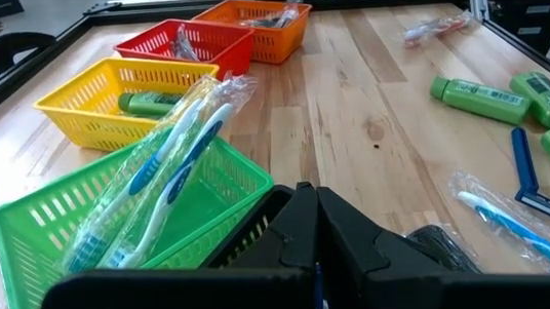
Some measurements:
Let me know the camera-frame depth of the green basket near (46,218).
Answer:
About 24.3 centimeters
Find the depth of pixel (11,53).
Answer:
About 54.2 centimeters
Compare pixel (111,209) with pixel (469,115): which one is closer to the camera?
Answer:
Pixel (111,209)
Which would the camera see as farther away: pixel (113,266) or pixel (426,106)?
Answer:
Pixel (426,106)
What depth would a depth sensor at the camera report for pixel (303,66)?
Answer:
About 49.0 centimeters
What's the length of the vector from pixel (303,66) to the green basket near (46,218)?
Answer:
About 36.8 centimeters
